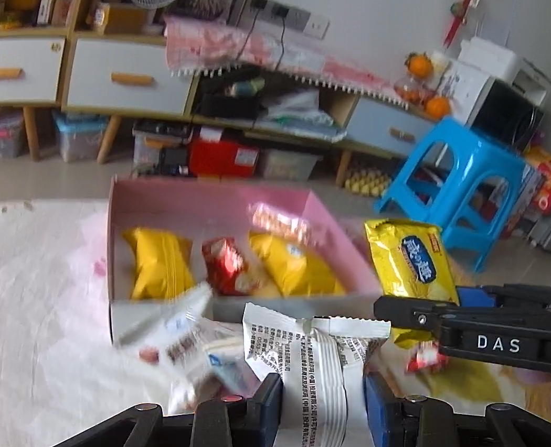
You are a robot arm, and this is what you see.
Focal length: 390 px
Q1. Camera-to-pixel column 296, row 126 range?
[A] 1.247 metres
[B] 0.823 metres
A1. A

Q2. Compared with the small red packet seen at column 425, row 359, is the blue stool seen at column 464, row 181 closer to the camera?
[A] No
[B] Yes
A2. A

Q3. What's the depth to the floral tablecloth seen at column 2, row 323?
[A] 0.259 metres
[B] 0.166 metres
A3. A

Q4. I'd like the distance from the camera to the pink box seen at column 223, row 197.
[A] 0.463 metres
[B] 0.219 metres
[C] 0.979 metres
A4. A

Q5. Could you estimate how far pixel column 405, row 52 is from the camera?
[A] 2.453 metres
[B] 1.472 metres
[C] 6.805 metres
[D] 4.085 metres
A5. B

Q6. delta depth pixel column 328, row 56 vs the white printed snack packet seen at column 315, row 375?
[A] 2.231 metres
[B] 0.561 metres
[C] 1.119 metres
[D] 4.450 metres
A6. C

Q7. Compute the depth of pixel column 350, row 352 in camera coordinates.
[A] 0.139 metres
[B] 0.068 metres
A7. A

